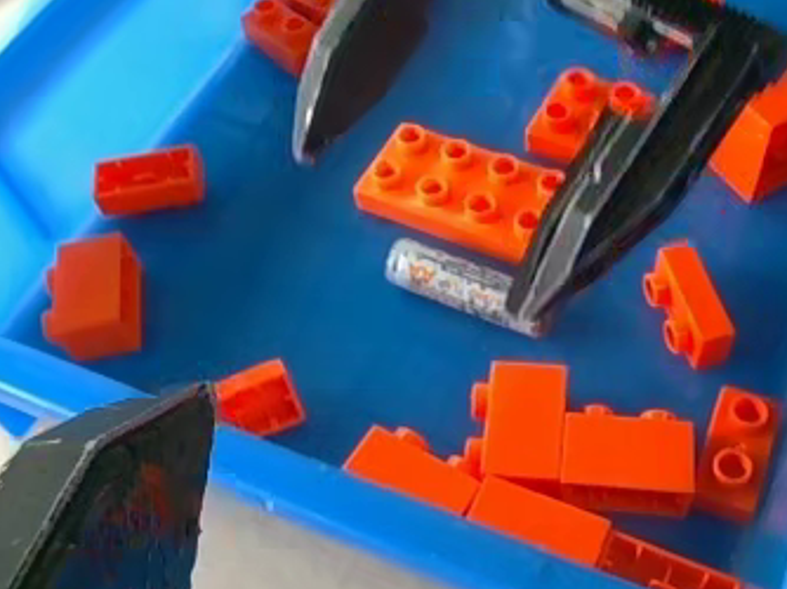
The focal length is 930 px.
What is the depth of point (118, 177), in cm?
26.1
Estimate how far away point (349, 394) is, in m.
0.234
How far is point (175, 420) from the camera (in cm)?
8.8
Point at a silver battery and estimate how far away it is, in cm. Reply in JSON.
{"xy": [418, 267], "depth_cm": 23.9}
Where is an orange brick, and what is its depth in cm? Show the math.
Location: (439, 184)
Edges: (440, 236), (471, 147)
Apparent size = sqrt((471 - 440)^2 + (236 - 147)^2) = 94 px
Physical size: about 2.7 cm
Depth = focal length * physical size / apparent size = 930 * 2.7 / 94 = 26.7 cm
